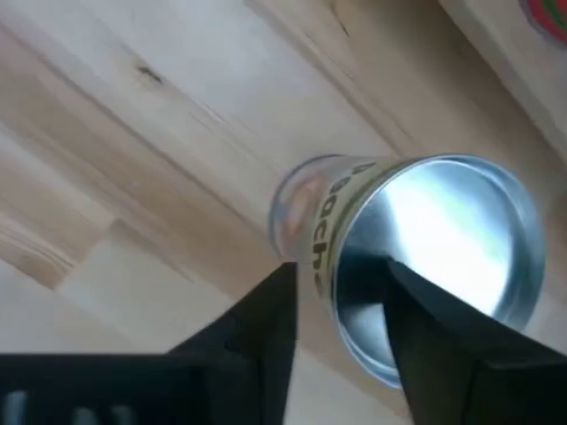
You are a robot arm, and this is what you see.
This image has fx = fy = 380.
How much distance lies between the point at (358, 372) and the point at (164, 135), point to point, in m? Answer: Roughly 0.143 metres.
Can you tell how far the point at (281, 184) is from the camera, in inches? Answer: About 6.7 inches.
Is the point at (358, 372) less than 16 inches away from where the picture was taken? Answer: Yes.
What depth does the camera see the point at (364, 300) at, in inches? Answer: It's roughly 3.9 inches from the lens.
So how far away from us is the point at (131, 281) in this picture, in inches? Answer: Around 6.5 inches.
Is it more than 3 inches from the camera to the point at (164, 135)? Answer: Yes.
